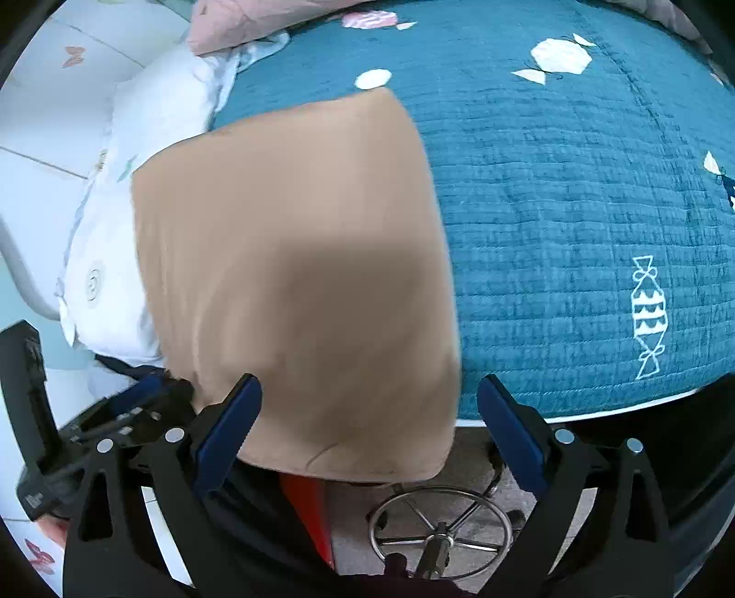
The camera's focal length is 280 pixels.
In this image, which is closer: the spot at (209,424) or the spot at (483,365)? spot at (209,424)
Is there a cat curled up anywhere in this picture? No, there is no cat in the picture.
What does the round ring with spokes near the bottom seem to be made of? Shiny metal
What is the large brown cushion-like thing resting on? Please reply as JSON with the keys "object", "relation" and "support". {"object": "brown cushion-like thing", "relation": "on", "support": "blue quilted cover"}
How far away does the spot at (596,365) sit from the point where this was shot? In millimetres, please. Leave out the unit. 140
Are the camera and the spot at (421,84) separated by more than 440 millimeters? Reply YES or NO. NO
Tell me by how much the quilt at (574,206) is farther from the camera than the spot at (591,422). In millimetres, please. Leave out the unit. 24
